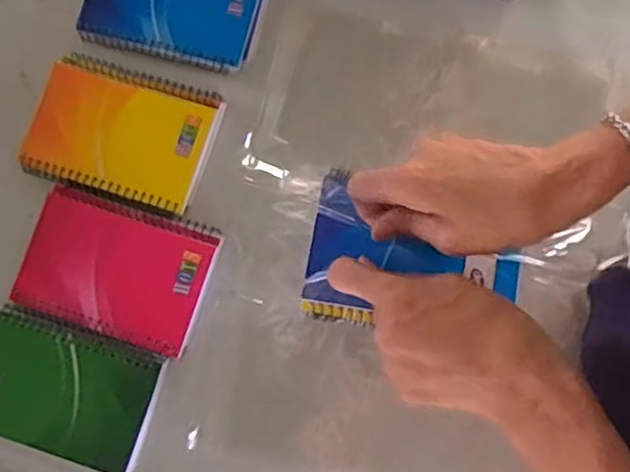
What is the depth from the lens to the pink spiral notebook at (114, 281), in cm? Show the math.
Edge pixels: (30, 239), (201, 298)
Real span across the view ≈ 12.8 cm
Span in pixels = √((201 - 30)² + (298 - 239)²) = 181 px
Focal length ≈ 670 px
Distance = focal length · real span / span in pixels = 670 · 12.8 / 181 = 47.4 cm
